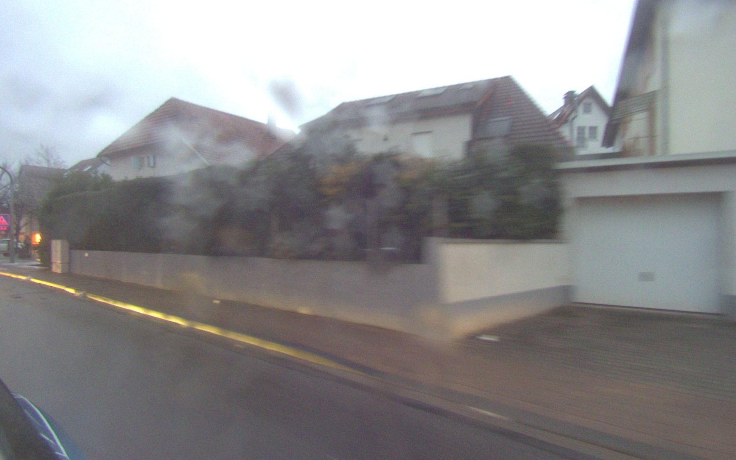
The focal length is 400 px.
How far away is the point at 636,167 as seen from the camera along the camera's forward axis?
7.32 meters

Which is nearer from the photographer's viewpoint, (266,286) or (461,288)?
(461,288)

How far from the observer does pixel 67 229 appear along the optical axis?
16.8 meters

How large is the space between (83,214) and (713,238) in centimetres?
1892

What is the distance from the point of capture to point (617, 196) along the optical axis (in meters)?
7.70

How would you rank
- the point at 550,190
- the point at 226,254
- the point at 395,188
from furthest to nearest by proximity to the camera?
the point at 226,254 → the point at 550,190 → the point at 395,188

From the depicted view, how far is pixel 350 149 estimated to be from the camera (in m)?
9.53

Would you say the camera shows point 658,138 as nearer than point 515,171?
No

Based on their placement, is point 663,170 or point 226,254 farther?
point 226,254

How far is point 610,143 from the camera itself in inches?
1332

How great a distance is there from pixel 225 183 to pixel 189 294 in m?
3.06

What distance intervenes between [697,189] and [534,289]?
330 centimetres

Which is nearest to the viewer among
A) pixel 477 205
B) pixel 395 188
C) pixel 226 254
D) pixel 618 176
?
pixel 477 205

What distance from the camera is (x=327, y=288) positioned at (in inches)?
269

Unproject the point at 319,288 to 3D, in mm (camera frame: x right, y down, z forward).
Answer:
(-849, 988, 6962)

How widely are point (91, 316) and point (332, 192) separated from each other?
5.49 meters

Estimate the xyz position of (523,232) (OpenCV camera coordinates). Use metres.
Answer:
(2.56, 0.04, 6.56)

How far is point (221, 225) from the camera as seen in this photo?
908cm

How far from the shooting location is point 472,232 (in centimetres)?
593

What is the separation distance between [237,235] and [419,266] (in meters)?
4.79

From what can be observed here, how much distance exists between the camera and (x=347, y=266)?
6610 mm

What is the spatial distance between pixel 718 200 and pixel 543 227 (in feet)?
10.1

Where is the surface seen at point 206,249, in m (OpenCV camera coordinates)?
(-3.90, 0.45, 9.64)
